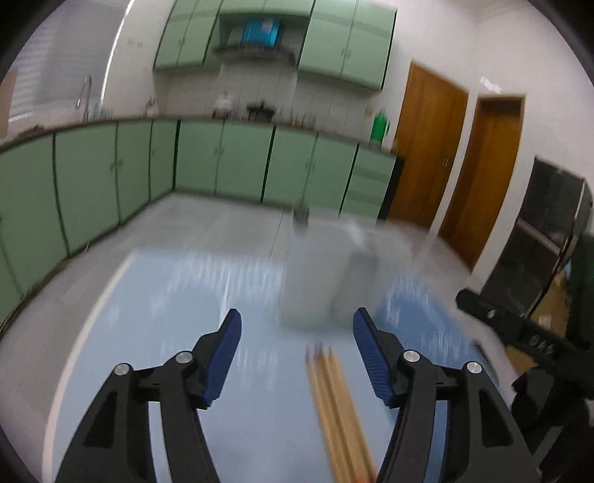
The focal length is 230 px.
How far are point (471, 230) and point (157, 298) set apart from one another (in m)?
2.86

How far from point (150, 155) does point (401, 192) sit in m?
2.69

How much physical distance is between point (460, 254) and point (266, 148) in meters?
2.41

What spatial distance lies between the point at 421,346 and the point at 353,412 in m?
0.16

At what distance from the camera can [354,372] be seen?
230 millimetres

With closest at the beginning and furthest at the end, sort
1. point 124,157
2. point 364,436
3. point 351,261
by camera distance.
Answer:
point 364,436
point 351,261
point 124,157

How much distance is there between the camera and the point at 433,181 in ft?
7.87

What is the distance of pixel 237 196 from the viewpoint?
2.07m

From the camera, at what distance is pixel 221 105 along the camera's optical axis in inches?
70.79

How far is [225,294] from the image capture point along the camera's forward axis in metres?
0.30

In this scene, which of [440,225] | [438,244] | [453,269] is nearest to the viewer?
[453,269]

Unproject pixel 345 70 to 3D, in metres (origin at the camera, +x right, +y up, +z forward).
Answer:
(0.428, 1.619, 1.511)

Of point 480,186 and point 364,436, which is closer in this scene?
point 364,436

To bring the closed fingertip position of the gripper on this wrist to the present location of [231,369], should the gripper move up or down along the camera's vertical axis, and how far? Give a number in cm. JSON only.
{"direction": "down", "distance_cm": 8.5}

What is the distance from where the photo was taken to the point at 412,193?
2.50 m

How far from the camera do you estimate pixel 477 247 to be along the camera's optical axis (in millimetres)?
1901

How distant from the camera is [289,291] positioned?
268mm

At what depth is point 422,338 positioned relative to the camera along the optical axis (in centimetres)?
29.0

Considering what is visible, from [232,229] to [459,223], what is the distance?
262.1 cm

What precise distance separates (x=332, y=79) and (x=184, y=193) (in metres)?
1.85

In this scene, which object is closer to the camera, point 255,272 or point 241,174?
point 255,272

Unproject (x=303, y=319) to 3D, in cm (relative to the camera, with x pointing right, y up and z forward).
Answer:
(0.8, -8.7, 28.9)

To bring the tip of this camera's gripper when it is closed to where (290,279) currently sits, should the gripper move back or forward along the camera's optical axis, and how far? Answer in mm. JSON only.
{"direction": "forward", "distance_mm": 128}

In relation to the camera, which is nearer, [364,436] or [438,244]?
[364,436]

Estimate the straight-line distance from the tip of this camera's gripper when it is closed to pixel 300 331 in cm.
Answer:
15.3

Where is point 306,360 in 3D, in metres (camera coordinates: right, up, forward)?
(0.011, -0.121, 0.235)

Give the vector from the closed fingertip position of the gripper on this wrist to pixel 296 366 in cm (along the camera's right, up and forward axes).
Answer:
(-0.1, -8.8, 9.5)
